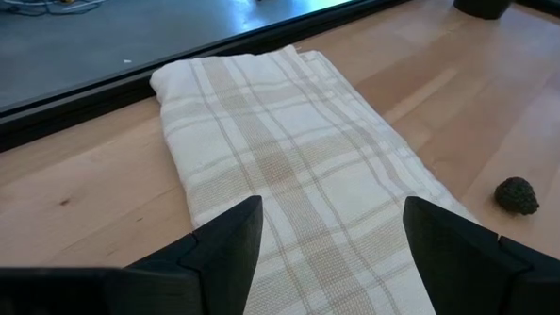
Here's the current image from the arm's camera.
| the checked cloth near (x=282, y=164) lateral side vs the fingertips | left |
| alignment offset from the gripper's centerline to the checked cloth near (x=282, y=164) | 0.027 metres to the left and 0.027 metres down |
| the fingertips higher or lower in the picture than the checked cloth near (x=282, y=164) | lower |
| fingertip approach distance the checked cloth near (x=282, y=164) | 0.115 metres |
